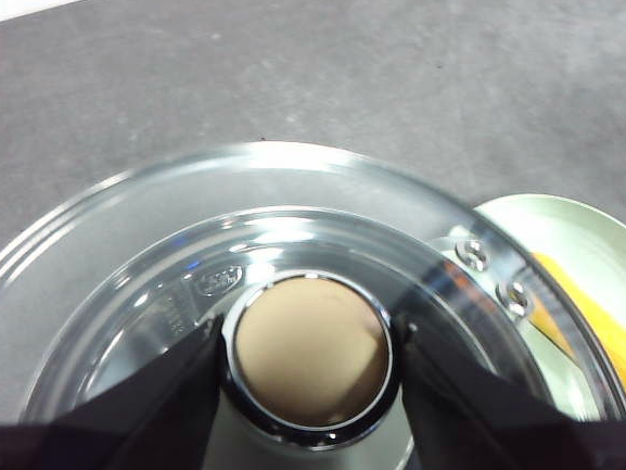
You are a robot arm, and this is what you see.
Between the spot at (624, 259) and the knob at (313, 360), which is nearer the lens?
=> The knob at (313, 360)
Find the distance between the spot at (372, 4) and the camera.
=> Approx. 63.0 cm
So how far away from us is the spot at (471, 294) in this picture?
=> Approx. 17.4 cm
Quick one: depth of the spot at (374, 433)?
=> Approx. 12.1 cm
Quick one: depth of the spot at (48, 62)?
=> Approx. 52.7 cm
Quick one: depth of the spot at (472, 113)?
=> Approx. 53.6 cm
